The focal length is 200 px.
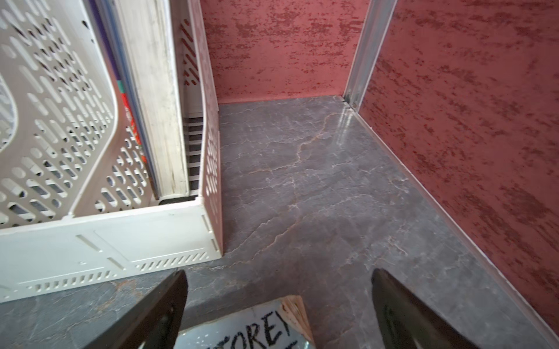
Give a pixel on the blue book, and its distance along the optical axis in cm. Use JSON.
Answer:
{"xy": [251, 329], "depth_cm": 13.5}

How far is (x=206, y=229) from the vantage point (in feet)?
0.52

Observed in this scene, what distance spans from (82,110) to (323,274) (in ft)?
1.15

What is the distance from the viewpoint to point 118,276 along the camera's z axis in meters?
0.18

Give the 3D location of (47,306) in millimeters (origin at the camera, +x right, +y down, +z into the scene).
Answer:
(-196, 109, 168)

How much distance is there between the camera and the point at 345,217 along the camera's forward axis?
0.24 m

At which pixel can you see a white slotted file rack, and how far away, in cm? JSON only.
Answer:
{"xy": [99, 242], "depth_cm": 14.0}

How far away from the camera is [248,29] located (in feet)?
1.17

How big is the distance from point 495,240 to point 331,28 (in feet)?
1.34

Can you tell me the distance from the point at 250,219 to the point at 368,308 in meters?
0.14

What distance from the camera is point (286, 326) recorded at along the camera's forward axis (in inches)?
5.18

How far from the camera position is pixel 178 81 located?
0.502ft

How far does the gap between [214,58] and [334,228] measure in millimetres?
350

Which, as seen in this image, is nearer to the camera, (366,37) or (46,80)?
(46,80)

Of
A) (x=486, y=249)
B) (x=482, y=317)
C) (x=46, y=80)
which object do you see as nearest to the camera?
(x=482, y=317)

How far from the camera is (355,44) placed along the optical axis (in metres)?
0.42

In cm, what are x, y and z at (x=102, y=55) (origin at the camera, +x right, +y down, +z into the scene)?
(-11.6, -7.2, 13.1)

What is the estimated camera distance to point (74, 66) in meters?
0.26

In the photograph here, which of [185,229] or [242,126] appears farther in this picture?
[242,126]
